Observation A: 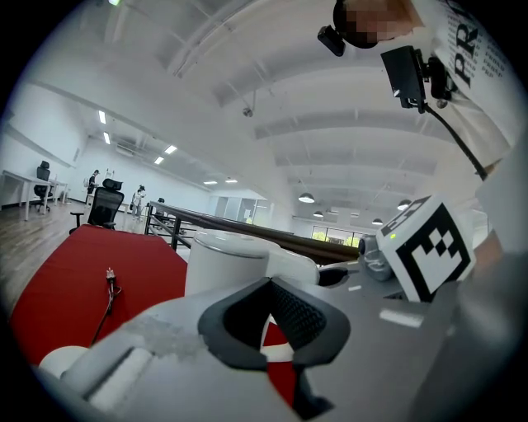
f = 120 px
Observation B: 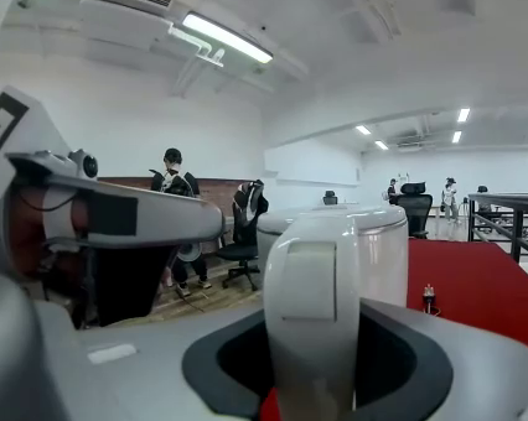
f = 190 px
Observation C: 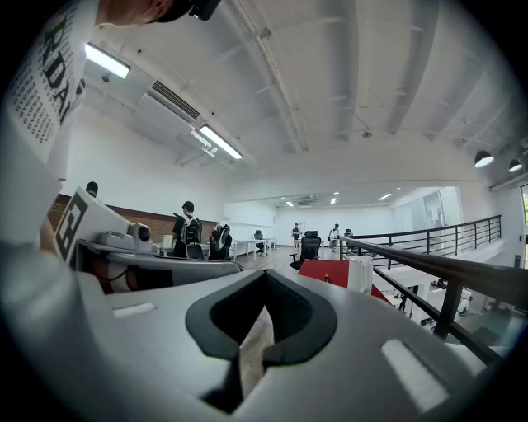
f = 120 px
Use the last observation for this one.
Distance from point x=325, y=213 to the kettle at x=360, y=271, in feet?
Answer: 18.4
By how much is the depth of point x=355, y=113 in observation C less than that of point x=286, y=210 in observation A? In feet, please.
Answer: 13.0
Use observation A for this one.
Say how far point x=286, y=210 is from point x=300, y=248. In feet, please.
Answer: 17.5
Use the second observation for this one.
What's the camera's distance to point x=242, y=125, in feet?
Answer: 11.0
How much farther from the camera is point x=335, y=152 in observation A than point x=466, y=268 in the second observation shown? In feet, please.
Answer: 8.8
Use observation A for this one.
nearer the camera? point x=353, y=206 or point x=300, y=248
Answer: point x=300, y=248
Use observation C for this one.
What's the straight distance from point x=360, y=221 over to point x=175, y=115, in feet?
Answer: 22.8
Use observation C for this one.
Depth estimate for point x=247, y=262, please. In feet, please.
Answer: 12.5
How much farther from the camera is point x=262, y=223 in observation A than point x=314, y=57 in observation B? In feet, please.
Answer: 9.0
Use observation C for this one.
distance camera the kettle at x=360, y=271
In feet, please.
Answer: 1.6
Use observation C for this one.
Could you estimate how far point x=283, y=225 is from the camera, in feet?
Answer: 20.1
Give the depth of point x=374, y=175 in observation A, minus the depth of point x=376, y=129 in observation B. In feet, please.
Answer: -2.7
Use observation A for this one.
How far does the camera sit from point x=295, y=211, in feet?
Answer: 19.5
